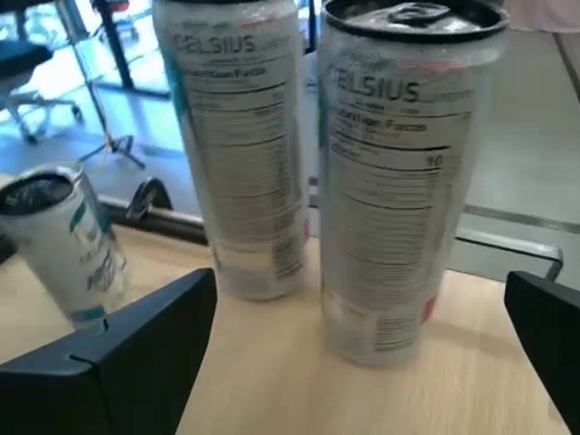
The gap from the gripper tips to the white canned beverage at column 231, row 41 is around 9.6cm.
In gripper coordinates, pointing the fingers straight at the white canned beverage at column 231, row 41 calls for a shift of 4.7cm to the left and 6.5cm up.
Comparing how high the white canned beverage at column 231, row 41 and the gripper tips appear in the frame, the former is higher.
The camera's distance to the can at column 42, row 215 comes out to 27.9cm.
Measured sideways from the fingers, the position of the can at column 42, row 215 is 22.1cm to the left.
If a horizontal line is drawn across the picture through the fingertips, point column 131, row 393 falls below it.
